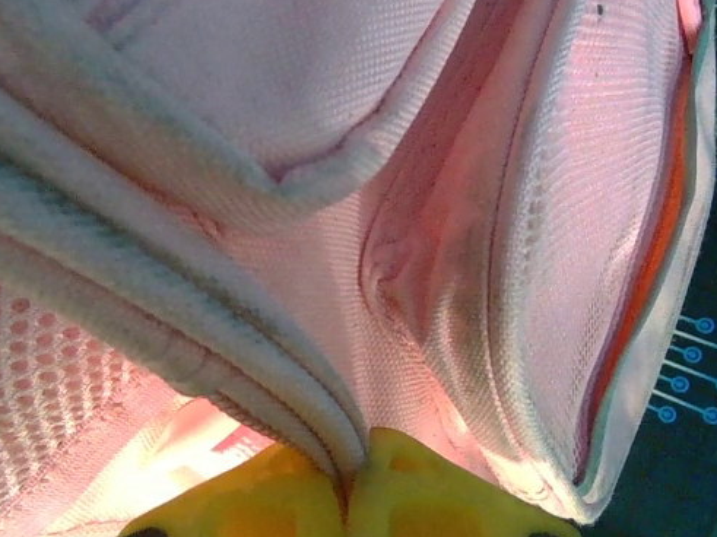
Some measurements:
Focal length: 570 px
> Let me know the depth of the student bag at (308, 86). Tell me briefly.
It's roughly 8.3 centimetres from the lens.
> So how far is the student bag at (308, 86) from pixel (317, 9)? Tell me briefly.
About 1.2 centimetres apart.
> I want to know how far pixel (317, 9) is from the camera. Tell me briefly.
Depth: 8.4 centimetres.
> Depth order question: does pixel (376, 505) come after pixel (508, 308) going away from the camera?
No.
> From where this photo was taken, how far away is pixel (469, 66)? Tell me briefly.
11.8 centimetres.
